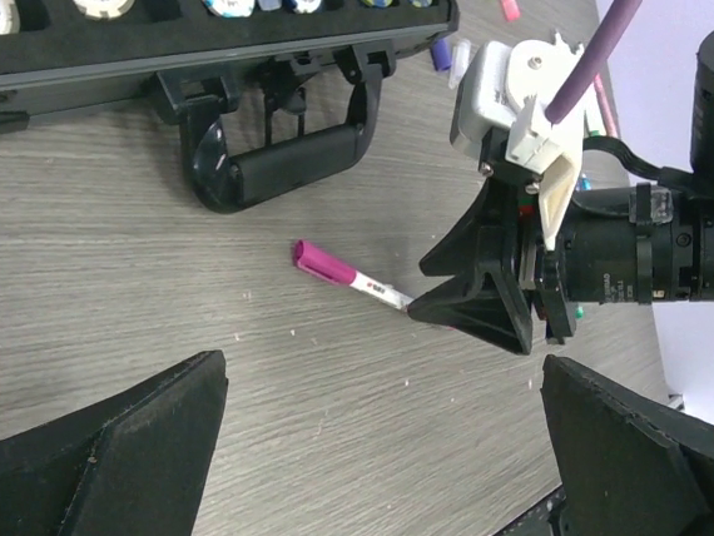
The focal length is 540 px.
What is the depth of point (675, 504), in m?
0.080
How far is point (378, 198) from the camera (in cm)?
36.5
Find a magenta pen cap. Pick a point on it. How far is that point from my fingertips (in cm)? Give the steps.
Where the fingertips would meet: at (383, 369), depth ≈ 14.9 cm
Magenta pen cap: at (312, 259), depth ≈ 30.4 cm
Ahead = object depth − fingertip depth = 30.4 − 14.9 = 15.5 cm
Right of the fingertips ≈ -4.2 cm
Down from the fingertips ≈ -4.3 cm
Total distance = √(ahead² + right² + down²) = √(15.5² + (-4.2)² + (-4.3)²) = 16.6 cm
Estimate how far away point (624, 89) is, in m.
0.747
